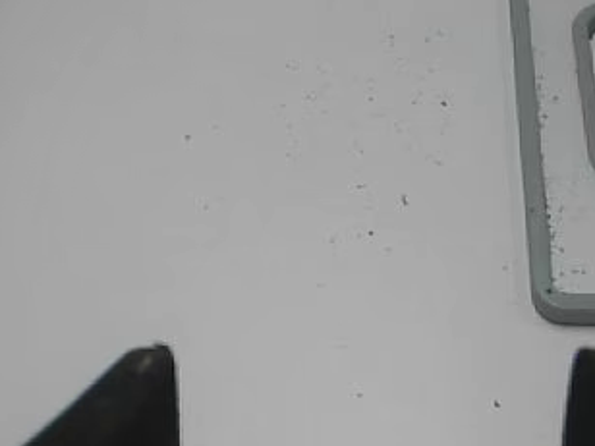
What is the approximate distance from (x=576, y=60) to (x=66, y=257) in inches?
9.64

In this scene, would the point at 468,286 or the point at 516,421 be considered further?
the point at 468,286

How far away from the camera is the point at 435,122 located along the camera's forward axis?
42.7 centimetres

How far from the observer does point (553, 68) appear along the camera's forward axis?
43.1cm

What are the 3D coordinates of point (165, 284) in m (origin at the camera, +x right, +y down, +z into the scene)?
(-0.054, 0.025, 0.395)

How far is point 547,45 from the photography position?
0.440 meters

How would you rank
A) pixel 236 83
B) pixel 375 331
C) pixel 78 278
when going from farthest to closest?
pixel 236 83 > pixel 78 278 > pixel 375 331

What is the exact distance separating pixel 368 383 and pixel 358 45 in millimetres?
179

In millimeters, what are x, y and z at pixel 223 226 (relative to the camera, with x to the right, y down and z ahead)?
(-32, 2, 408)

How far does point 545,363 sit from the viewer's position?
35.4 centimetres

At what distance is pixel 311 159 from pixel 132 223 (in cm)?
8.3

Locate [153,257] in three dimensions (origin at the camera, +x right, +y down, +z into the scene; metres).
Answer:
(-0.060, 0.014, 0.403)

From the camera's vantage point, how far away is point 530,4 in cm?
45.6

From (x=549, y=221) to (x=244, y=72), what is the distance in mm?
166

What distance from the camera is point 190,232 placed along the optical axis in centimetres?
40.9

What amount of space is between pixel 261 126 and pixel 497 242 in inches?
4.84

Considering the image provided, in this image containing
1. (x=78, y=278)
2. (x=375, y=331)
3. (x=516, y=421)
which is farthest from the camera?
(x=78, y=278)

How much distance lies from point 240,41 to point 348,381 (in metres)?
0.192

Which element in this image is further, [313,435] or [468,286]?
[468,286]

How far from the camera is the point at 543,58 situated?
434mm

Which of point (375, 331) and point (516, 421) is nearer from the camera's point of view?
point (516, 421)

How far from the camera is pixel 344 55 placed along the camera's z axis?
457 mm

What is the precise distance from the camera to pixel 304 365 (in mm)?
366
